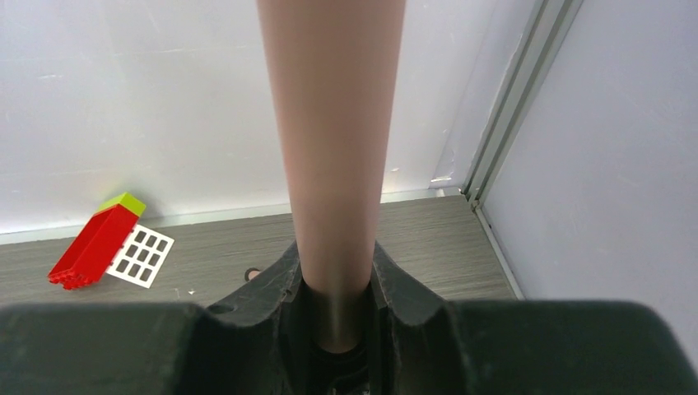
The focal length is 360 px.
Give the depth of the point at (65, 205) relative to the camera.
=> Looks like 47.9 centimeters.
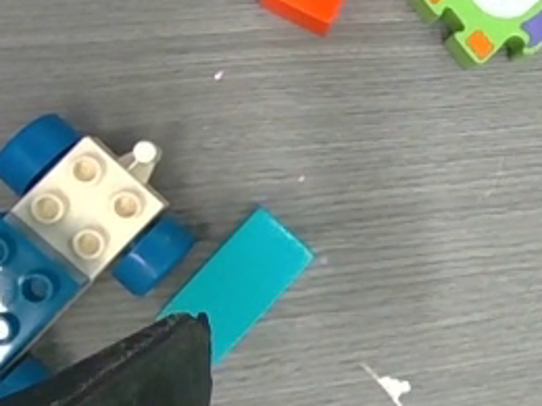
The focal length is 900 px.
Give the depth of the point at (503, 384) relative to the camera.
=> Looks like 32.8 centimeters.
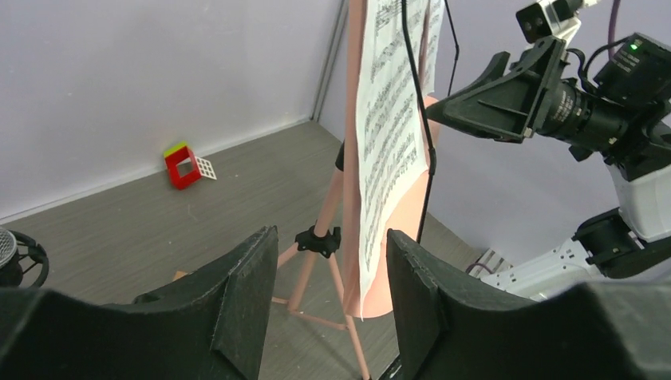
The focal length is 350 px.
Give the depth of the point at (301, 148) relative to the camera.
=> Looks like 109.4 centimeters.
